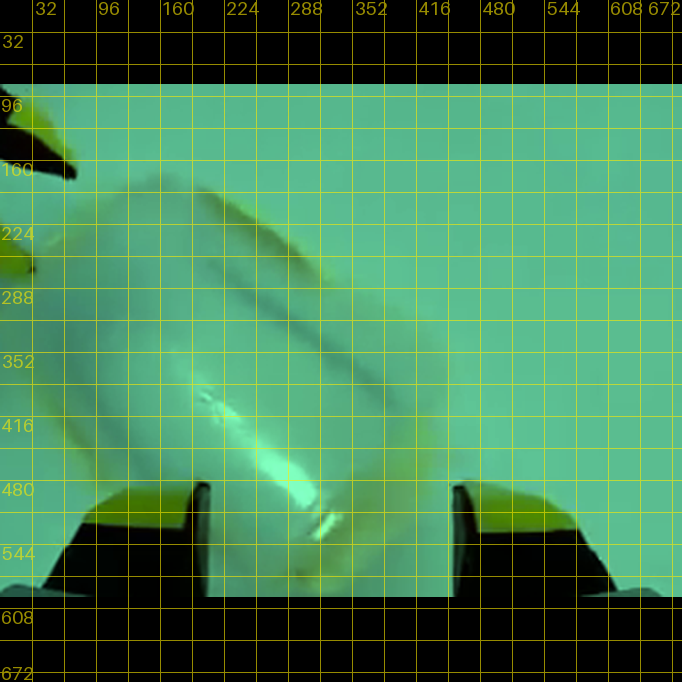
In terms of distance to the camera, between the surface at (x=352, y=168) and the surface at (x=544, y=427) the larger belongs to the surface at (x=352, y=168).
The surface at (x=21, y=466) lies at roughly 21.7 cm from the camera.
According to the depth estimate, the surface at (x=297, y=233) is 27.1 cm from the camera.
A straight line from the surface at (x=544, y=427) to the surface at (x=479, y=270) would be 9.0 cm long.
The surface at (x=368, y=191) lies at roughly 28.1 cm from the camera.
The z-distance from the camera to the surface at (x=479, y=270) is 24.9 cm.
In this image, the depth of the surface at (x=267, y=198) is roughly 28.7 cm.
